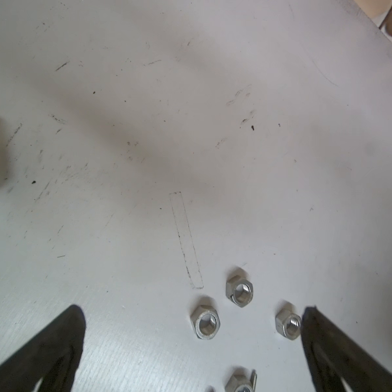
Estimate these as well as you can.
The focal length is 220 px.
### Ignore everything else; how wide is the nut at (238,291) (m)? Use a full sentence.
In reality, the nut at (238,291) is 0.030 m wide.

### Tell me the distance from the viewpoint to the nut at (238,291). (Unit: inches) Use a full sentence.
In this image, the depth of the nut at (238,291) is roughly 8.7 in.

